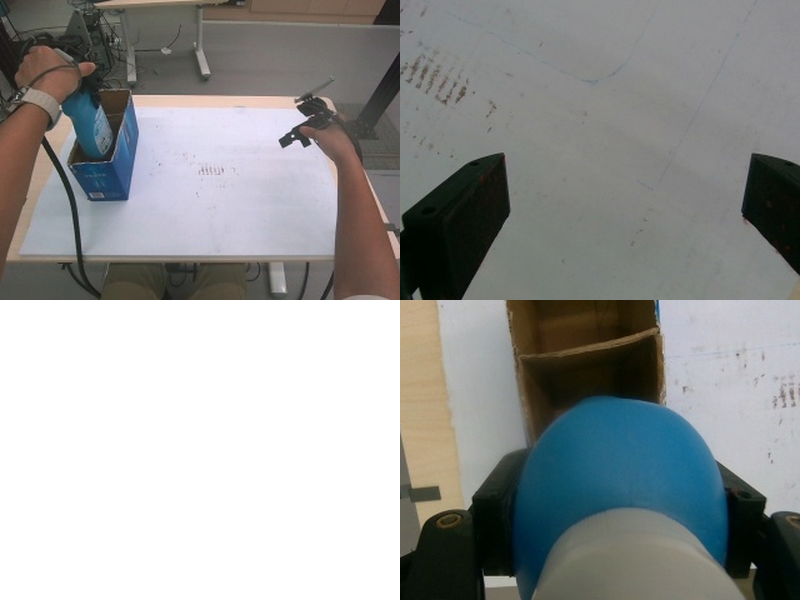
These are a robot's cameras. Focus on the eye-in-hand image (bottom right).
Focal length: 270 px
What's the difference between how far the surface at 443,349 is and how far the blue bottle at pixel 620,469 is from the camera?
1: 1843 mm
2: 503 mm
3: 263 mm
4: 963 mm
3: 263 mm

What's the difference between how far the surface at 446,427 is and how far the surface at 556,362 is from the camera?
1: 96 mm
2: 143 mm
2: 143 mm

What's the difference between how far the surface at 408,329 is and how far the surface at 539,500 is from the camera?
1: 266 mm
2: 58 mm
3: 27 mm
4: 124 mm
1: 266 mm

